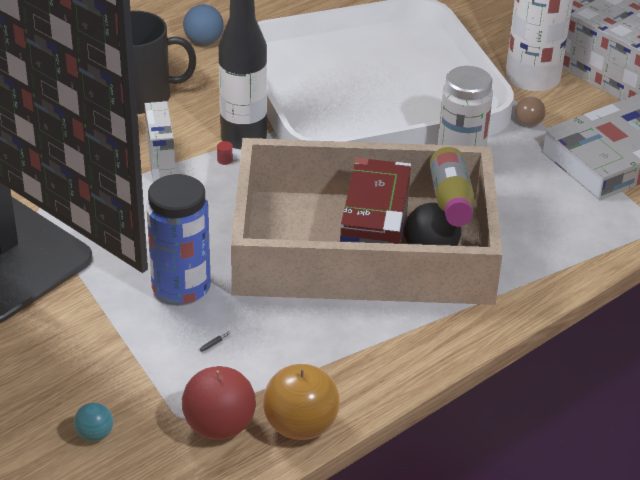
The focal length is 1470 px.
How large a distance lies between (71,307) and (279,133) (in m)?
0.396

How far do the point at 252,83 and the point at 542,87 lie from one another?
42.5 cm

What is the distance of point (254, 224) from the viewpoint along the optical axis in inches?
69.59

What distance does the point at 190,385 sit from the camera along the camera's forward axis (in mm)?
1483

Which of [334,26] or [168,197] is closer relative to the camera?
[168,197]

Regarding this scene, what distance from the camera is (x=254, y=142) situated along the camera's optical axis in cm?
177.3

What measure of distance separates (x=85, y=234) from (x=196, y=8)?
603 millimetres

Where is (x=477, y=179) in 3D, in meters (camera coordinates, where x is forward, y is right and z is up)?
(1.795, 0.192, 0.074)

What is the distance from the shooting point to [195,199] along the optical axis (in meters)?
1.581

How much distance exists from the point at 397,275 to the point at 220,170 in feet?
1.049

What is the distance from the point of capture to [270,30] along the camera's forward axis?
206.4cm

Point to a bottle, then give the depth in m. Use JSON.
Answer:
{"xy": [452, 185], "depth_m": 1.665}

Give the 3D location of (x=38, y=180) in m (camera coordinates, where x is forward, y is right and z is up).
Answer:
(1.542, -0.295, 0.062)

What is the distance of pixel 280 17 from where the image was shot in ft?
6.997

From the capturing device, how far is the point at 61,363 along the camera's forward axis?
5.203 ft

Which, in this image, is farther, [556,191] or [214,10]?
[214,10]

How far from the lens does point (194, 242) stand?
1.603 m
